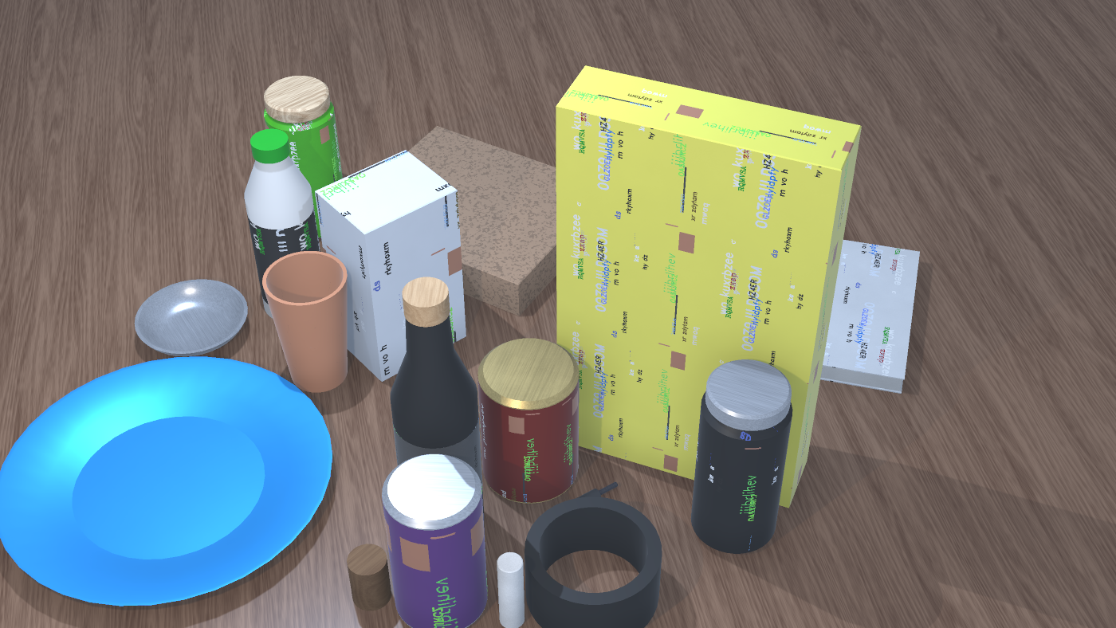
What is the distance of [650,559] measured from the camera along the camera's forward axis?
40.16 inches

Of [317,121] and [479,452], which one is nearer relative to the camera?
[479,452]

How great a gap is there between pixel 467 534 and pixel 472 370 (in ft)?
0.912

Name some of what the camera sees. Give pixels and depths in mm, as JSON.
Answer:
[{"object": "can", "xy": [529, 419], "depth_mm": 1055}]

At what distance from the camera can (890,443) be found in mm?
1167

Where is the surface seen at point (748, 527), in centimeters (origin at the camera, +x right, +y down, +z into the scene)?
(13.7, 15.4, 105.8)

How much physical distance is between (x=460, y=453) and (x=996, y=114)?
30.36 inches

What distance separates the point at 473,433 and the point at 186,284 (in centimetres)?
38.7

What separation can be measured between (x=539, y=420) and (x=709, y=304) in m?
0.149

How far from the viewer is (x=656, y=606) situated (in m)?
1.046

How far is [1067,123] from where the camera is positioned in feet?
4.901

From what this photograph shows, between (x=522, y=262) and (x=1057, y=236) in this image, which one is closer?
(x=522, y=262)

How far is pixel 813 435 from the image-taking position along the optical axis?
1173 millimetres

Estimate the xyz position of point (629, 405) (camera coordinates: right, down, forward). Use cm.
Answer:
(5.4, 6.9, 111.2)

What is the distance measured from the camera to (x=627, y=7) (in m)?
1.666

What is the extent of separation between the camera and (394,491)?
0.970 m

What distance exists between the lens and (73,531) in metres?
1.094

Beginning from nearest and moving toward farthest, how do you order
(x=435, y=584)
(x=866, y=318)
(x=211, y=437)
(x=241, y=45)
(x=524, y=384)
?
(x=435, y=584)
(x=524, y=384)
(x=211, y=437)
(x=866, y=318)
(x=241, y=45)
